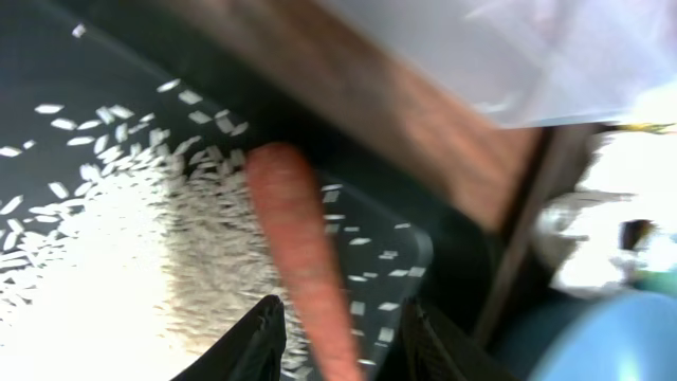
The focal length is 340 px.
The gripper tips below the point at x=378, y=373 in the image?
no
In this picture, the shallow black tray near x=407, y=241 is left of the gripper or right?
right
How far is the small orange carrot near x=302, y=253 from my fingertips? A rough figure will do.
around 4 centimetres
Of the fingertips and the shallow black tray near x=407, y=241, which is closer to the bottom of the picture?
the fingertips
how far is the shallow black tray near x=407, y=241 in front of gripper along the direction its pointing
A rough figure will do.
around 8 centimetres
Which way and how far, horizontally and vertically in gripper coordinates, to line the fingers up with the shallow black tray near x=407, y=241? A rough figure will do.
4 centimetres right / 3 centimetres down
